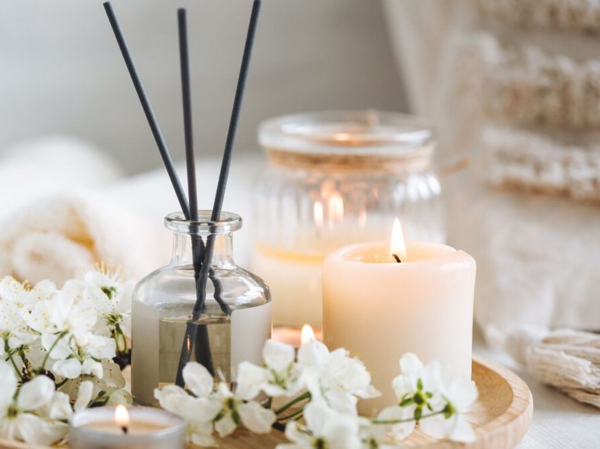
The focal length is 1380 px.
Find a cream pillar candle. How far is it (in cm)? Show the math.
Pixel: (399, 308)
Edge pixels: (324, 303), (471, 312)
Span in pixels = √((471 − 324)² + (312 − 303)²) = 147 px
True span ≈ 6.4 cm
Depth = focal length × true span ÷ span in pixels = 1380 × 6.4 ÷ 147 = 60.1 cm
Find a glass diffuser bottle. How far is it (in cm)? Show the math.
Pixel: (195, 315)
Edge pixels: (156, 402), (236, 214)
Span in pixels = √((236 − 156)² + (402 − 214)²) = 204 px
True span ≈ 8.8 cm
Depth = focal length × true span ÷ span in pixels = 1380 × 8.8 ÷ 204 = 59.5 cm
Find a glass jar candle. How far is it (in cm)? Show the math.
Pixel: (337, 196)
Edge pixels: (261, 275), (414, 116)
Span in pixels = √((414 − 261)² + (275 − 116)²) = 221 px
True span ≈ 13.0 cm
Depth = focal length × true span ÷ span in pixels = 1380 × 13.0 ÷ 221 = 81.2 cm
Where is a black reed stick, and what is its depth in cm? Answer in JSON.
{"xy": [225, 168], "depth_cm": 59.8}
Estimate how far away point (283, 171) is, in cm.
83.7
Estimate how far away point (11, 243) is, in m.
0.787
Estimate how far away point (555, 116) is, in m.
0.848
